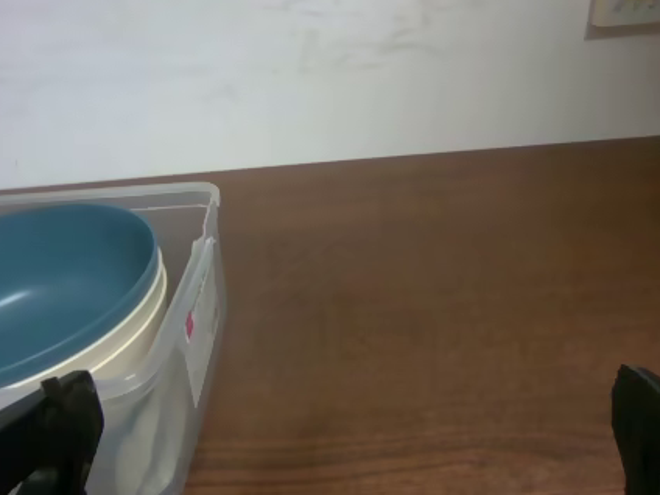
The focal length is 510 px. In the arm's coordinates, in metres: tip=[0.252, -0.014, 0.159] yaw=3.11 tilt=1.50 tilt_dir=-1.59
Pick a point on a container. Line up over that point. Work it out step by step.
Container: pixel (186, 209)
Spot straight below the gripper: below the image
Gap right in the image ≈ -0.117 m
Gap up in the image ≈ 0.239 m
Image right, in the arm's axes = (cos(yaw), sin(yaw)) = (cos(3.11), sin(3.11)) = (-1.000, 0.032)
Image up, in the arm's axes = (-sin(yaw), cos(yaw)) = (-0.032, -1.000)
Move = gap right · image right + gap up · image up = -0.117 · (-1.000, 0.032) + 0.239 · (-0.032, -1.000) = (0.109, -0.243) m
New position = tip + move = (0.252, -0.014) + (0.109, -0.243) = (0.361, -0.257) m
Length of the move = √(0.109² + (-0.243)²) = 0.266 m
Already lined up (within 0.02 m)? 0.266 ≥ 0.02, so no
